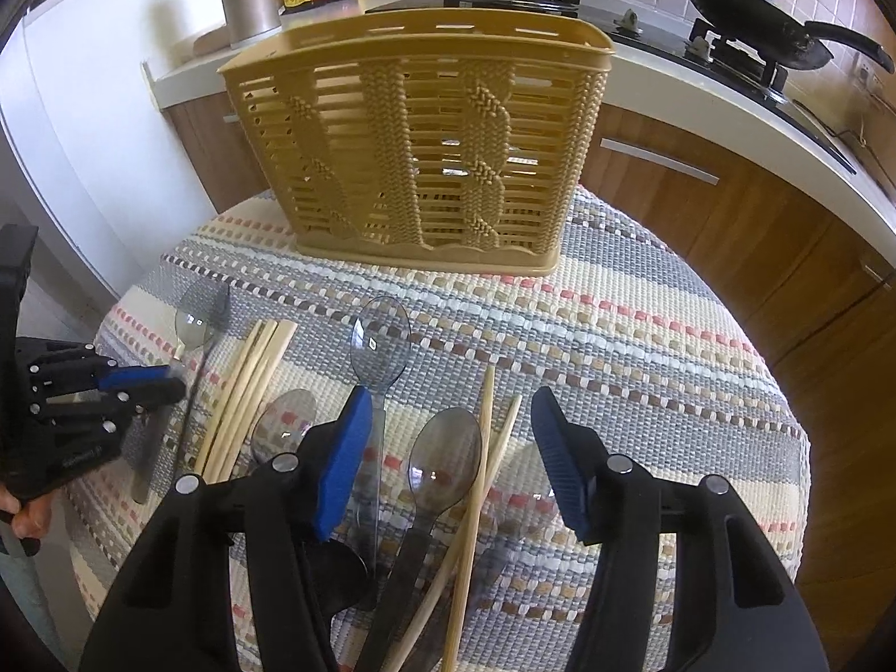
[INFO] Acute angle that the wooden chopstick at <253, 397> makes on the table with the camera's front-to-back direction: 22 deg
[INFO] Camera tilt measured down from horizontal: 63 deg
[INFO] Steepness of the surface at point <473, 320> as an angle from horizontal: 0 deg
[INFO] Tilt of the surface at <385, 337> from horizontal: 1 deg
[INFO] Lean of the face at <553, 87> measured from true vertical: 6 deg
